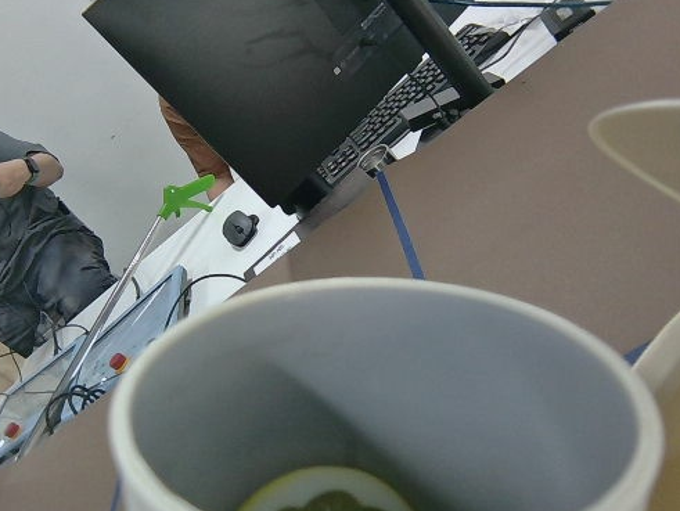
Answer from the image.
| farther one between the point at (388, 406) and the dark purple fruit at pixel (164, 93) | Not in the image |
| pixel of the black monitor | (283, 28) |
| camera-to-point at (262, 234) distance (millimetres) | 1155 |
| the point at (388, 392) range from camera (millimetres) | 142 |
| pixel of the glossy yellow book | No glossy yellow book visible |
